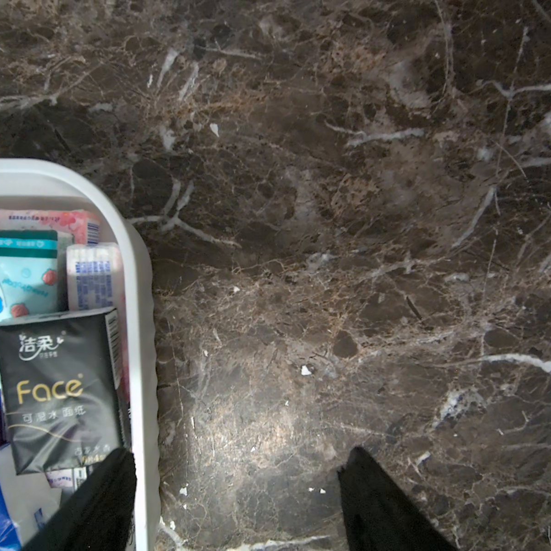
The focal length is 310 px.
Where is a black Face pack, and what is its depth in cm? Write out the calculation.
Pixel: (56, 351)
Opposite edges: (54, 314), (72, 468)
Size in the image = sqrt((72 - 54)**2 + (468 - 314)**2) = 155 px
Actual size ~ 6.3 cm
Depth = focal length * actual size / size in the image = 310 * 6.3 / 155 = 12.6 cm
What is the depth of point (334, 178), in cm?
19.8
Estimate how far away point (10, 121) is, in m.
0.202
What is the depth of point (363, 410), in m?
0.207
